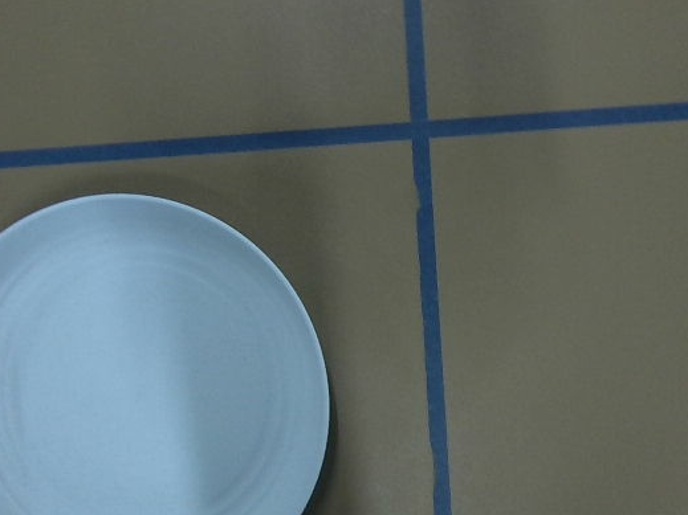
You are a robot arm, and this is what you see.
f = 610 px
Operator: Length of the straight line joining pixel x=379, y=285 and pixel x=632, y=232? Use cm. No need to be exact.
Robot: about 15 centimeters
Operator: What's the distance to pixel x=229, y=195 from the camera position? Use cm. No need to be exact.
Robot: about 36 centimeters
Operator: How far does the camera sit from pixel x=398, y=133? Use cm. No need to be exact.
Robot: about 35 centimeters
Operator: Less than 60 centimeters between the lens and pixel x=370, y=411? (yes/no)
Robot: yes
